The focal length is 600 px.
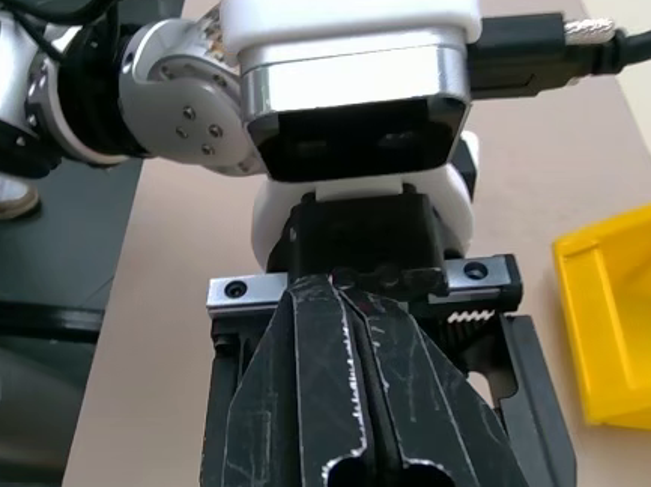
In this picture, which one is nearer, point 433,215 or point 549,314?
point 433,215

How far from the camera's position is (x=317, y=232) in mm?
142

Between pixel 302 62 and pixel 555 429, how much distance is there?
8.5 cm

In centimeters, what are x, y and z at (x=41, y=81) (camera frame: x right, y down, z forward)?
(-13.1, -7.5, 26.7)

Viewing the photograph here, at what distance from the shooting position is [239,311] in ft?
0.46

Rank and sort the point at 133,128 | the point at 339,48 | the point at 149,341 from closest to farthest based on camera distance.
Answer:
the point at 339,48
the point at 133,128
the point at 149,341

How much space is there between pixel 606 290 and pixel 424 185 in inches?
8.42

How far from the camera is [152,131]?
0.26 metres

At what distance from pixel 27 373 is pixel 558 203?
0.40m

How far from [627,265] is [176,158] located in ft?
0.86

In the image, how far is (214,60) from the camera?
22.3 cm

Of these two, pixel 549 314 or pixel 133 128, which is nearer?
pixel 133 128

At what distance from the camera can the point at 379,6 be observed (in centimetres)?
10.1

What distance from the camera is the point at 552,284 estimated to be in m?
0.37

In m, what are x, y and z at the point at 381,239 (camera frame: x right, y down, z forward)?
(0.013, -0.001, 0.140)

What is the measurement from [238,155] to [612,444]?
24.7 cm

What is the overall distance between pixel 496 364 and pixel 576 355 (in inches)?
8.05

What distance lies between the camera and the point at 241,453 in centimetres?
6.1

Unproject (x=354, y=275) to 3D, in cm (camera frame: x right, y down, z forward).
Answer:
(0.6, 0.7, 12.6)

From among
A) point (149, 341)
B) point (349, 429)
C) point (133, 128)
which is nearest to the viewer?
point (349, 429)

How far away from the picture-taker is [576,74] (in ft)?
0.42

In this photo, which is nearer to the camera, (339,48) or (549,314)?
(339,48)

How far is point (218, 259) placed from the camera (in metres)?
0.36
